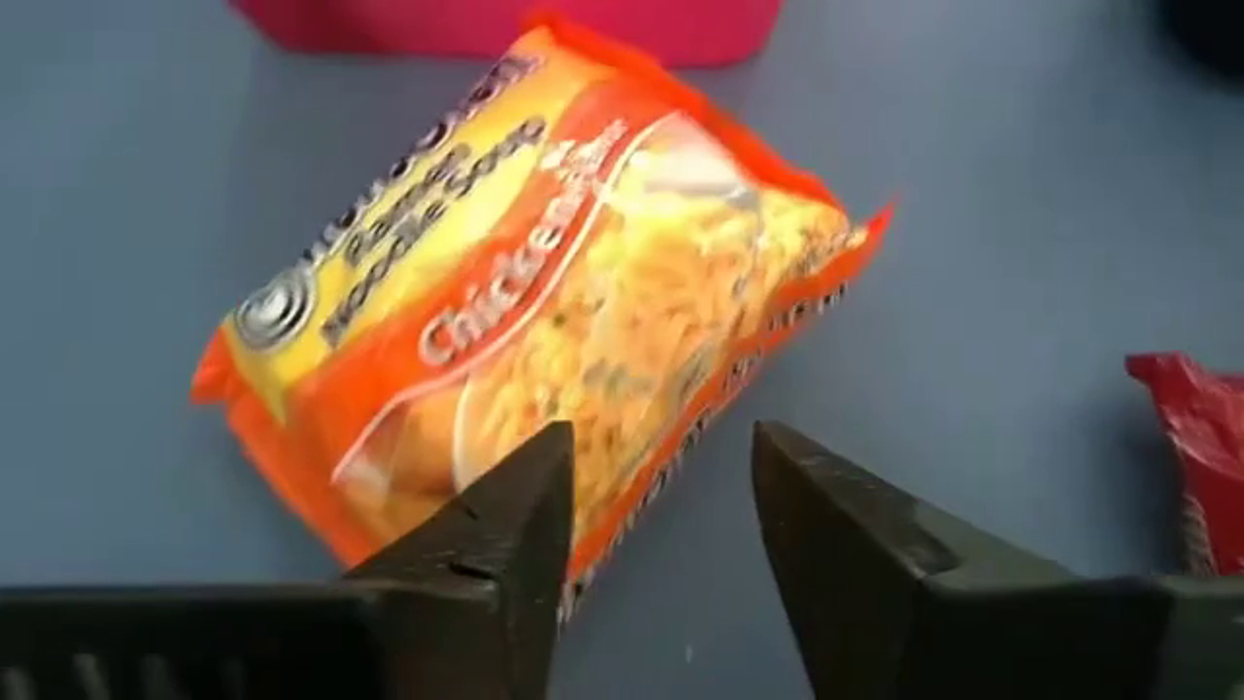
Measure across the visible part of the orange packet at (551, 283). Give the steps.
Actual size ≈ 13.7 cm
Edges: (330, 543), (706, 103)
Size in pixels = √((706 - 330)² + (543 - 103)²) = 579 px
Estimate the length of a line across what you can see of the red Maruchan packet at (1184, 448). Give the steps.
Actual size ≈ 4.1 cm
Edges: (1184, 356), (1184, 535)
Size in pixels = 535 - 356 = 179 px
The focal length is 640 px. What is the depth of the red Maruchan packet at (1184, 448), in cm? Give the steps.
Depth = focal length × actual size / size in pixels = 640 × 4.1 / 179 = 14.7 cm
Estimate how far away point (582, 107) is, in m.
0.149
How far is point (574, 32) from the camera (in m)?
0.164
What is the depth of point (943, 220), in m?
0.179
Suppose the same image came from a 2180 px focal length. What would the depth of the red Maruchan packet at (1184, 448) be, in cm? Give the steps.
Depth = focal length × actual size / size in pixels = 2180 × 4.1 / 179 = 49.9 cm
